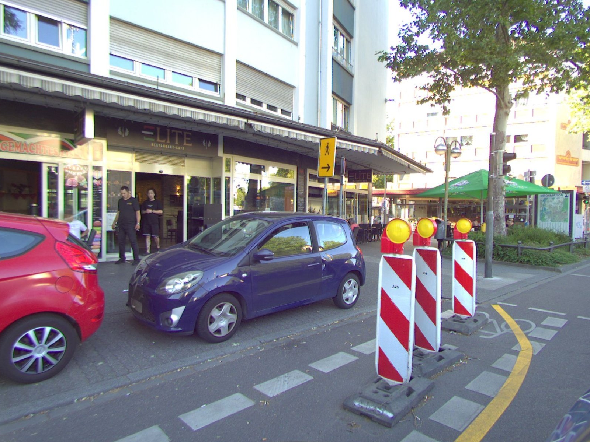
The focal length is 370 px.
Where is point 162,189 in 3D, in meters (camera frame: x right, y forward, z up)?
(-5.86, 16.15, 1.32)

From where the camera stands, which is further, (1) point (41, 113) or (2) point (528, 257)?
(2) point (528, 257)

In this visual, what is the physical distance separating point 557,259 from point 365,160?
8254 mm

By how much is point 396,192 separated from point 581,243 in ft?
64.4

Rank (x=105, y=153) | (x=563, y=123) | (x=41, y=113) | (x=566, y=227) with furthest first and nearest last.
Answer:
(x=563, y=123) → (x=566, y=227) → (x=105, y=153) → (x=41, y=113)

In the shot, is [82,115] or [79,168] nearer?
[82,115]

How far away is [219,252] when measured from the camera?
180 inches

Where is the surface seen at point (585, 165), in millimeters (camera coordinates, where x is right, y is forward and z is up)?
(26100, 32716, 4812)

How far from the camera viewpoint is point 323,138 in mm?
8647

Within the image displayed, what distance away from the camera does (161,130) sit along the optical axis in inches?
376

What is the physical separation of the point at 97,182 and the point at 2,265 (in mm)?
6179

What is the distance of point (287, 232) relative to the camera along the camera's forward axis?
22.2 ft

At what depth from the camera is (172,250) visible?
4.87 metres

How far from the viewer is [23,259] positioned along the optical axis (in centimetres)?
319

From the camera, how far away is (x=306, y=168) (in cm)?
1413

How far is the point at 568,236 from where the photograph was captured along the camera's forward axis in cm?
1344

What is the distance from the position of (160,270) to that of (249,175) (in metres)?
7.54

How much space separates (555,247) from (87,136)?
1247 centimetres

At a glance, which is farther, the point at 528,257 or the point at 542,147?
the point at 542,147

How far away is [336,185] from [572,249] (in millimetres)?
9005

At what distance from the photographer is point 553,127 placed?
2855cm

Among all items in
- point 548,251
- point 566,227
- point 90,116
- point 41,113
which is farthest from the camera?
point 566,227

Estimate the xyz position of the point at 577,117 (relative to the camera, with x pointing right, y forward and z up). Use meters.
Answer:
(20.81, 26.79, 7.34)
